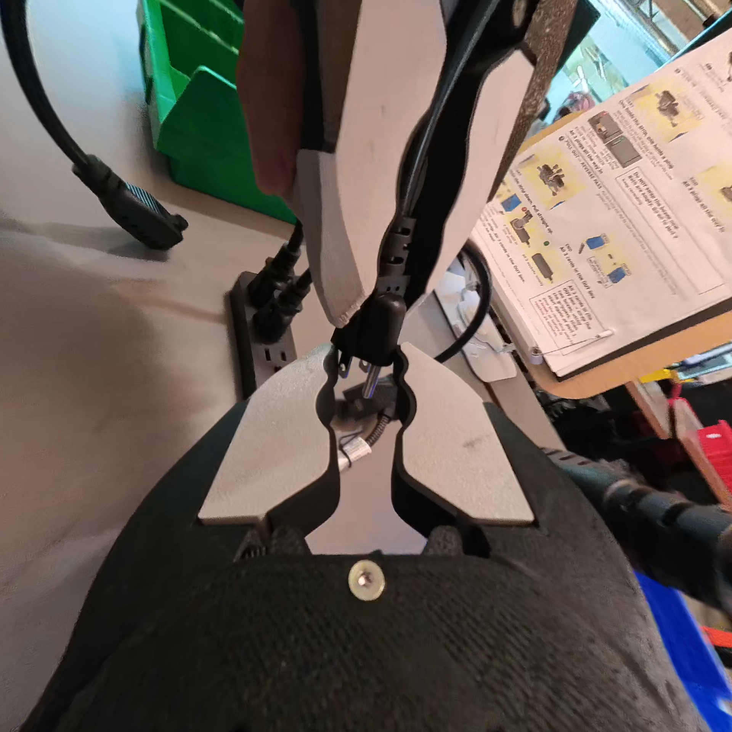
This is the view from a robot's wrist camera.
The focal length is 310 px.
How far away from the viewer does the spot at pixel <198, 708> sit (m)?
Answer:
0.038 m, roughly.
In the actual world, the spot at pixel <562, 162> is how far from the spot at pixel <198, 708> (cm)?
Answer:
Roughly 55.6 cm.
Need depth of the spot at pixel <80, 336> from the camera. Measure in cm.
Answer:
18.5 cm or so.
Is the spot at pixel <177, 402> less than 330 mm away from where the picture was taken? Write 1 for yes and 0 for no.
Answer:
1
